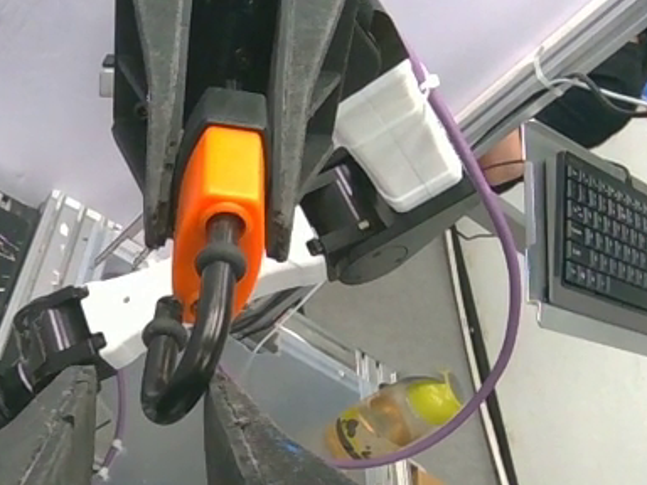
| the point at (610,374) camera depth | 2.73 metres |
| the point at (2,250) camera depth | 0.74 metres |
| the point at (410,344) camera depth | 2.83 metres |
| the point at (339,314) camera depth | 2.61 metres |
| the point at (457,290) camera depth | 3.42 metres |
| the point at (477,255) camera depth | 3.56 metres |
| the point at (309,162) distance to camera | 0.23 metres |
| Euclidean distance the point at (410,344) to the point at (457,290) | 0.66 metres |
